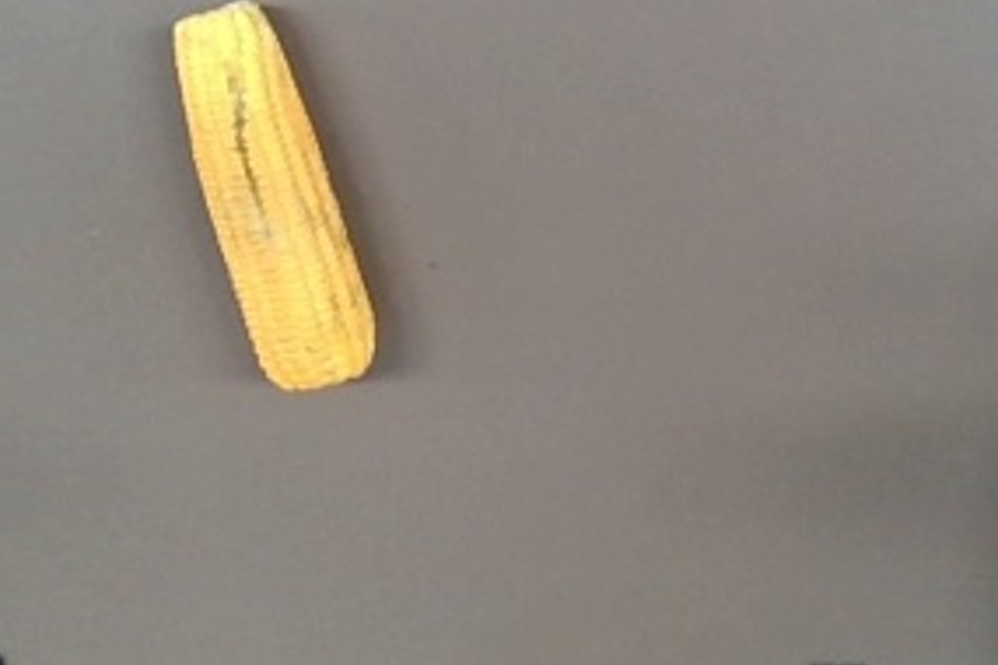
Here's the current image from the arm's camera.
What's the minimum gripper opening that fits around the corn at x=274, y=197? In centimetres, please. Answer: approximately 4.8cm
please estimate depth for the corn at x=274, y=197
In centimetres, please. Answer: approximately 51.5cm
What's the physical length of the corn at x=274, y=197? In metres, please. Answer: approximately 0.151m
